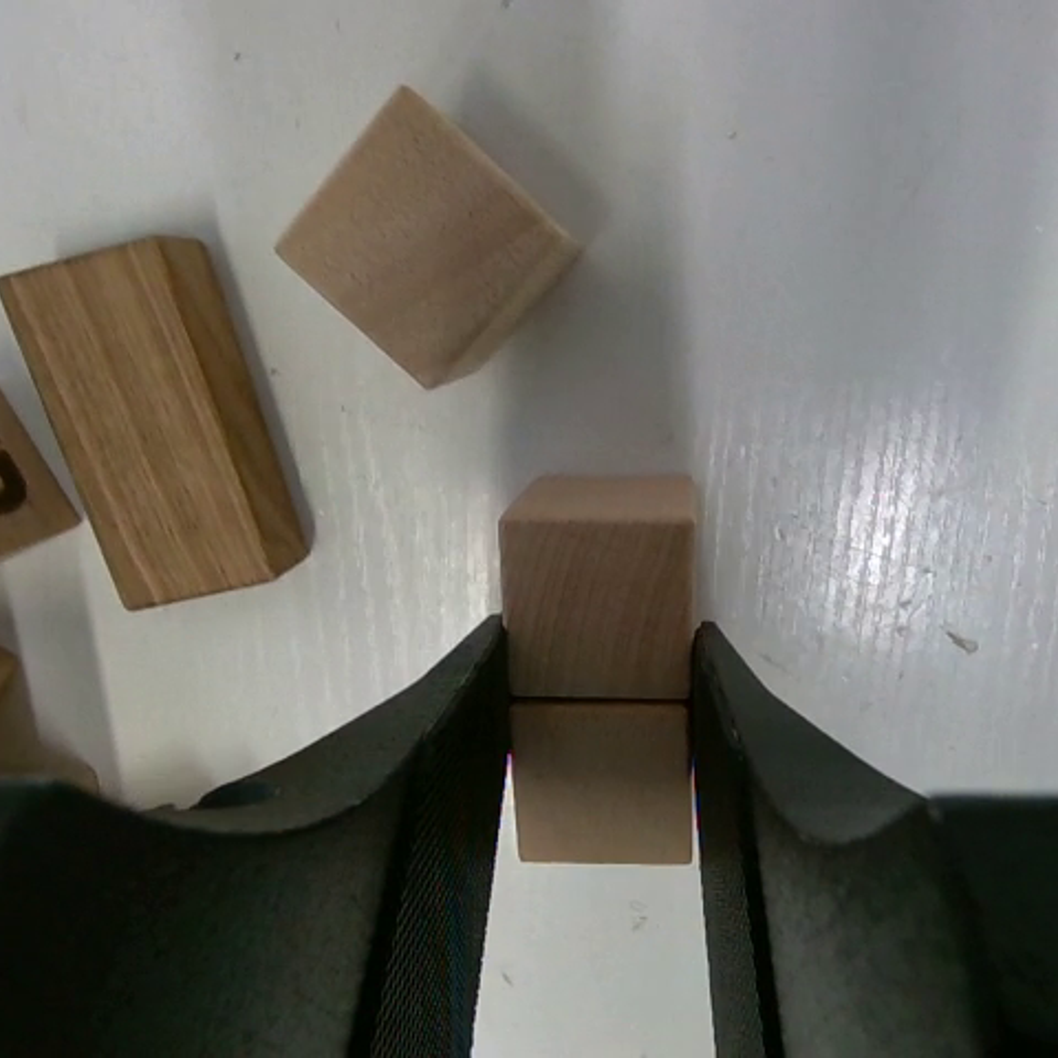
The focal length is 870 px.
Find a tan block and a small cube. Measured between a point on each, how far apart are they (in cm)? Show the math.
Tan block: at (422, 241), depth ≈ 12.0 cm
Small cube: at (598, 549), depth ≈ 12.9 cm
Gap across the image ≈ 5.0 cm
Depth gap = 12.9 − 12.0 = 0.9 cm
Straight-line distance = √(gap across the image² + depth gap²) = √(5.0² + 0.9²) = 5.1 cm
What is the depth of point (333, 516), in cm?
16.1
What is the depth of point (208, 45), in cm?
14.0
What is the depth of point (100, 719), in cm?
17.5
